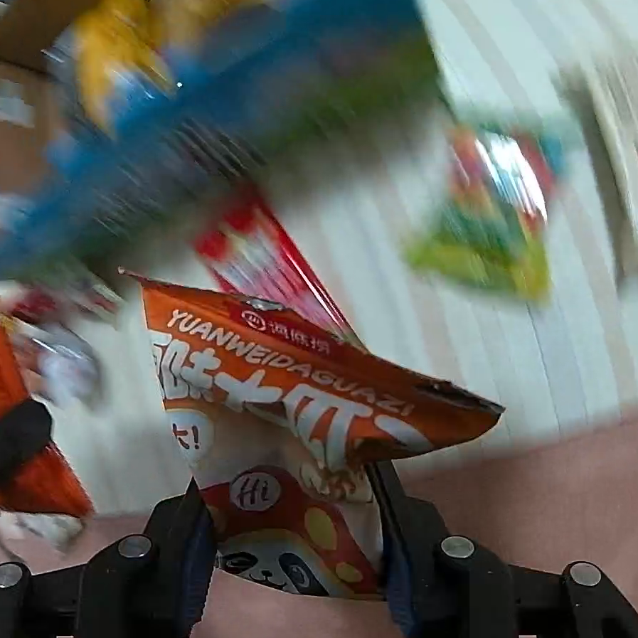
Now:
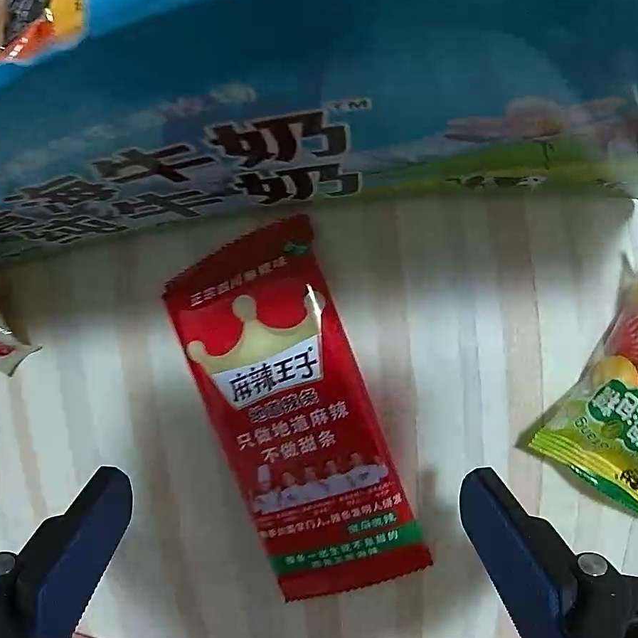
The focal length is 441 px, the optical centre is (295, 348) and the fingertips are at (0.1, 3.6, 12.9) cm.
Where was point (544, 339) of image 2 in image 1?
[402, 198]
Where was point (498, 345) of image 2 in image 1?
[374, 211]
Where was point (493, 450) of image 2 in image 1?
[391, 274]
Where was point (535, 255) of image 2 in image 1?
[383, 152]
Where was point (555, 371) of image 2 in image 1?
[416, 213]
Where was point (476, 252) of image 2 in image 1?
[346, 164]
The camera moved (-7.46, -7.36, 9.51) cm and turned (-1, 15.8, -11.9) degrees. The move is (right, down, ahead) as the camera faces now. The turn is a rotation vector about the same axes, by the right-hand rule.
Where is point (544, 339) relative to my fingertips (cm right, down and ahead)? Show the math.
Same point in image 1: (402, 198)
Lens distortion: significant, but it mostly cancels in the depth
Without the rotation = (402, 198) rotated by (1, -15.8, 11.9) degrees = (308, 207)
Parallax in x = 308 - 544 = -236 px
Pixels from centre = 308 - 295 = 13 px
Depth = (focal length · move right - pixels from centre · move ahead) / parallax = (441 · (-7.46) - 13 · 9.51) / (-236) = (-3289.86 - 123.63) / (-236) = -3413.49 / (-236) = 14.5 cm
Right of the camera ≈ 9.3 cm
Down from the camera ≈ -0.3 cm
From the fingertips = (right, down, depth) - fingertips = (9.3, -0.3, 14.5) - (0.1, 3.6, 12.9) = (9.2, -3.9, 1.6) cm
Would the fingertips close on that exact spot? no
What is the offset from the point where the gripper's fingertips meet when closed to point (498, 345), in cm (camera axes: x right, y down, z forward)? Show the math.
Same point in image 1: (374, 211)
Lens distortion: significant, but it mostly cancels in the depth
Without the rotation = (374, 211) rotated by (1, -15.8, 11.9) degrees = (279, 212)
Parallax in x = 279 - 498 = -219 px
Pixels from centre = 279 - 295 = -16 px
Depth = (focal length · move right - pixels from centre · move ahead) / parallax = (441 · (-7.46) - (-16) · 9.51) / (-219) = (-3289.86 - (-152.16)) / (-219) = -3137.7 / (-219) = 14.3 cm
Right of the camera ≈ 7.2 cm
Down from the camera ≈ -0.1 cm
From the fingertips = (right, down, depth) - fingertips = (7.2, -0.1, 14.3) - (0.1, 3.6, 12.9) = (7.1, -3.7, 1.4) cm
Would the fingertips close on that exact spot? no
